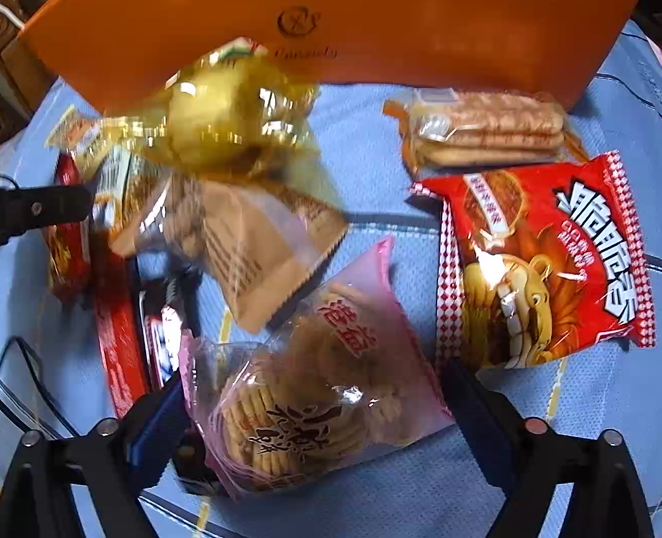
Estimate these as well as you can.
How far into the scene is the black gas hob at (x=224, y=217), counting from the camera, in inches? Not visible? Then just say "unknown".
unknown
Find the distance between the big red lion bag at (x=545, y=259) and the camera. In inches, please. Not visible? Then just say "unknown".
3.8 inches
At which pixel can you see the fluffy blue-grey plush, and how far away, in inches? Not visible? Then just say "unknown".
unknown
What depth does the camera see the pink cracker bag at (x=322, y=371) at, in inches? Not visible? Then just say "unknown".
3.7 inches
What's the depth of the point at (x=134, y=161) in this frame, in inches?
5.0 inches
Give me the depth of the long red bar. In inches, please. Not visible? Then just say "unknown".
4.9 inches
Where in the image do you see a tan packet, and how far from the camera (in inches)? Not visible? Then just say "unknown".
(x=261, y=244), 4.3 inches
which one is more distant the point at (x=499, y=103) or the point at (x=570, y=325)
the point at (x=499, y=103)
